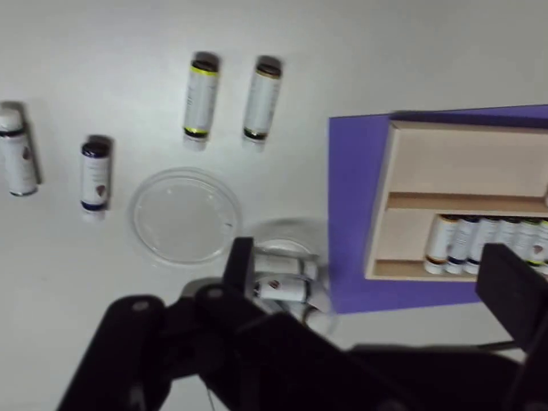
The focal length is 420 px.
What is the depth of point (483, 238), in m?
0.469
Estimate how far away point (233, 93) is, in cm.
39.0
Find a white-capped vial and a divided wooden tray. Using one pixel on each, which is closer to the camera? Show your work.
White-capped vial: at (17, 158), depth ≈ 37.7 cm
Divided wooden tray: at (475, 163), depth ≈ 44.7 cm
Depths: 37.7 < 44.7
Answer: white-capped vial
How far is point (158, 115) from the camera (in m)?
0.394
